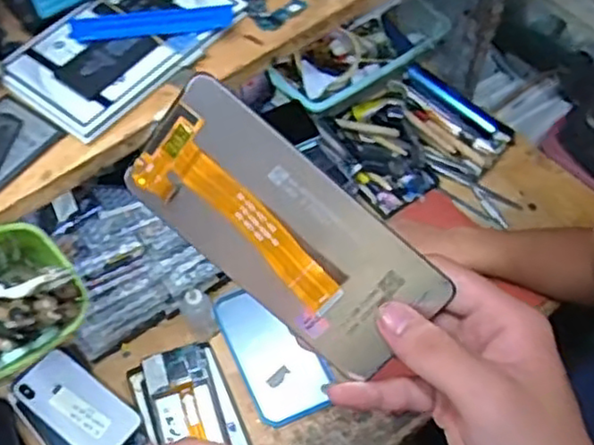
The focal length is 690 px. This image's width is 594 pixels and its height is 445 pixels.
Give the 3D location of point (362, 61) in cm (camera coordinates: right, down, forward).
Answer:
(9.4, -23.5, 103.5)

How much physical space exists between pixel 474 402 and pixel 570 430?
1.83 inches

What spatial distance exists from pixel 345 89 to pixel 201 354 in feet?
1.47

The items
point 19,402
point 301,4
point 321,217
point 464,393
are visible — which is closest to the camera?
point 464,393

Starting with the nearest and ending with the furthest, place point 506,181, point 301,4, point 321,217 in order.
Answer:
point 321,217
point 301,4
point 506,181

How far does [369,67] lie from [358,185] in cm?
19.6

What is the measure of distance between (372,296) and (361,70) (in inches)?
29.33

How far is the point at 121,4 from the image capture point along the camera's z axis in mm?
525

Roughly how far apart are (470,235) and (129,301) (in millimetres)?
409

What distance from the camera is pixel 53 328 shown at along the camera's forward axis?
0.46 meters

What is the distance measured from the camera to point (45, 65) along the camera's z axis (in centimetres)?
49.1

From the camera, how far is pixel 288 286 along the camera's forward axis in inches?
12.82

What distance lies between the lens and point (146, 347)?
829 mm

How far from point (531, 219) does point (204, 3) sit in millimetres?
590

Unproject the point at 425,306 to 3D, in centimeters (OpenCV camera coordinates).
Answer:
(6.0, 4.0, 32.5)

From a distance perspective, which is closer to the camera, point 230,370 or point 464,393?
point 464,393

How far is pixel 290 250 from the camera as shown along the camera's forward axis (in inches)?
12.79

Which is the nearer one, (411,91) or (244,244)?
(244,244)

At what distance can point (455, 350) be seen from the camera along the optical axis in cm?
29.9

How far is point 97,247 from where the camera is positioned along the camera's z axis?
72.7cm

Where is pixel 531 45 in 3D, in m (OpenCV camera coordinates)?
(0.443, -0.331, 1.351)

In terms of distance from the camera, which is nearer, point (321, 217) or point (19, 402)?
point (321, 217)

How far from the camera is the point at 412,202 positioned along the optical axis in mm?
942
